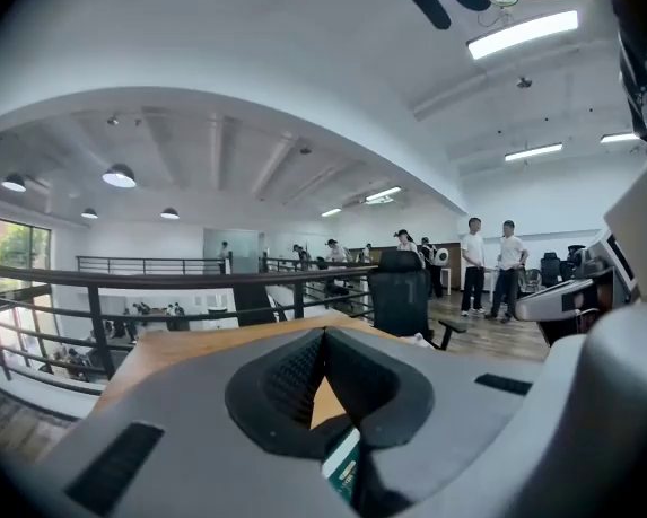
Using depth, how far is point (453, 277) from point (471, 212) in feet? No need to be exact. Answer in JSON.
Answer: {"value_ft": 6}
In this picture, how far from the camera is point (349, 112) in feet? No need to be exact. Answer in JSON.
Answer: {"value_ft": 4}
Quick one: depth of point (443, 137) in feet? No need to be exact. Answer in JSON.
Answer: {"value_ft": 8}
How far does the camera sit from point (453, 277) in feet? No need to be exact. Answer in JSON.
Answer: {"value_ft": 13}
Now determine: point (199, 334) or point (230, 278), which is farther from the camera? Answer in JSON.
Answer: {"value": "point (230, 278)"}
